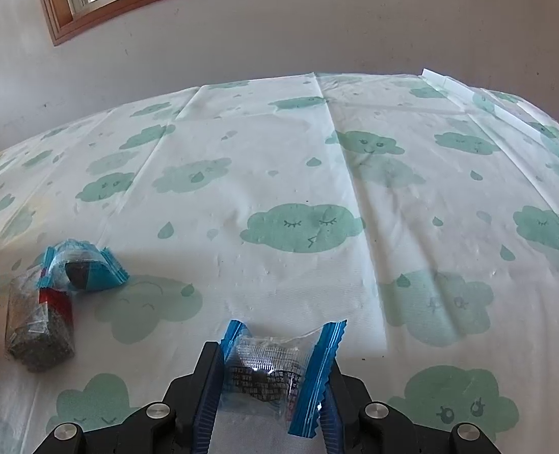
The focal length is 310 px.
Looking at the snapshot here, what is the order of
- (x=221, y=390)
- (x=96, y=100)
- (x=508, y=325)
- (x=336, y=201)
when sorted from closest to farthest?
(x=221, y=390) → (x=508, y=325) → (x=336, y=201) → (x=96, y=100)

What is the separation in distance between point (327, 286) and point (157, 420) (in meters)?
0.106

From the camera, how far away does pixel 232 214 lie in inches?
7.96

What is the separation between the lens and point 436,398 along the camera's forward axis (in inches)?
4.06

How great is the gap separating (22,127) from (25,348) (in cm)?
166.8

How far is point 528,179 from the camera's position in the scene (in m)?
0.213

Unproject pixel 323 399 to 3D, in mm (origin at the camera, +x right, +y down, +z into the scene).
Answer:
(14, 53, 86)

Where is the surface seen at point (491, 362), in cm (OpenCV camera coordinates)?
(9.9, 5.7, 11.0)

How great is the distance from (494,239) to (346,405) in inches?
6.09

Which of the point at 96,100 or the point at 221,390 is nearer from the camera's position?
the point at 221,390

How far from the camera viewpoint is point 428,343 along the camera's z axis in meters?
0.123

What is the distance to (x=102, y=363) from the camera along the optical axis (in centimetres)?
12.8

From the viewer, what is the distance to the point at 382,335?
129 millimetres

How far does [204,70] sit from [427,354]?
1148 mm

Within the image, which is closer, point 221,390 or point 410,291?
point 221,390

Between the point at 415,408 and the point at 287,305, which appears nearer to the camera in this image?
the point at 415,408

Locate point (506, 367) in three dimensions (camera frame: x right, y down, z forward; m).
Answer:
(0.106, 0.060, 0.106)

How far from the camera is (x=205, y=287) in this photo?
160 mm

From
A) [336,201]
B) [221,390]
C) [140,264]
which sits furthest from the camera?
[336,201]

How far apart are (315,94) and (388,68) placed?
79.5 centimetres

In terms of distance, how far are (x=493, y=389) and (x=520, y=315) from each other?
0.155ft

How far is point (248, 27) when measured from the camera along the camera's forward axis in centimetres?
91.8

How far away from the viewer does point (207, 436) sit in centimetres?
7.3
